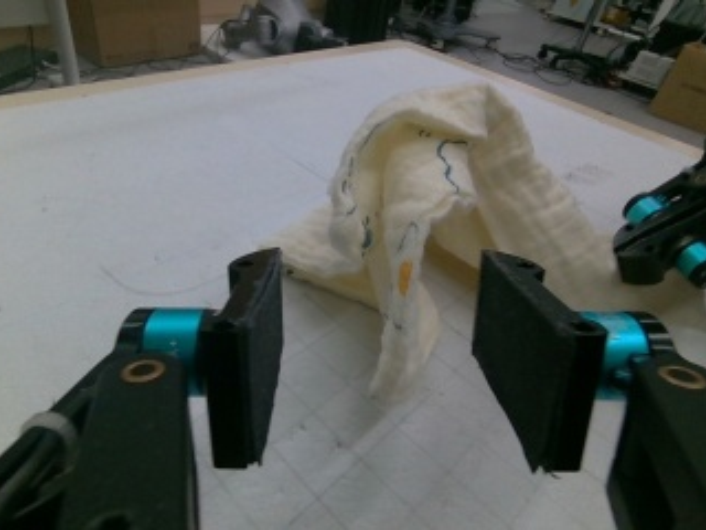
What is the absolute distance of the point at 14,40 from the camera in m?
1.923

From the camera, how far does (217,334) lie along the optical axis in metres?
0.070

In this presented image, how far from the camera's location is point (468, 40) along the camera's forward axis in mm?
3474

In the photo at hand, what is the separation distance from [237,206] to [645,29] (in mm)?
4316

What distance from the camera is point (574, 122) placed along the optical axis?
46.8 cm

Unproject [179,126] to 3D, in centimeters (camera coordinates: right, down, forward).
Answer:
(-12.2, -9.7, 33.0)

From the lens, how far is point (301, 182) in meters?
0.296

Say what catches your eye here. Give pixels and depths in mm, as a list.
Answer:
- cloth [451,188]: 168 mm

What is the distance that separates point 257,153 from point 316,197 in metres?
0.064

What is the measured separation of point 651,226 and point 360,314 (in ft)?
0.432

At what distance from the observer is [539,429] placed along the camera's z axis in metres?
0.078

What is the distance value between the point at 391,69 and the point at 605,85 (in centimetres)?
325.9

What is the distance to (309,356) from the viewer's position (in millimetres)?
191

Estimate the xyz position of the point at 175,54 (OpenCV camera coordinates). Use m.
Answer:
(-0.862, -1.023, 2.265)

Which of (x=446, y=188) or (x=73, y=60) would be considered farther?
(x=73, y=60)

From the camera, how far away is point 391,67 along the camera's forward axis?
522 mm

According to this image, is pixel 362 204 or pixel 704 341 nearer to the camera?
pixel 362 204

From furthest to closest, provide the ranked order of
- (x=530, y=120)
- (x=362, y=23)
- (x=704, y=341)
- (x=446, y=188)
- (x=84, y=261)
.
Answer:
1. (x=362, y=23)
2. (x=530, y=120)
3. (x=704, y=341)
4. (x=84, y=261)
5. (x=446, y=188)
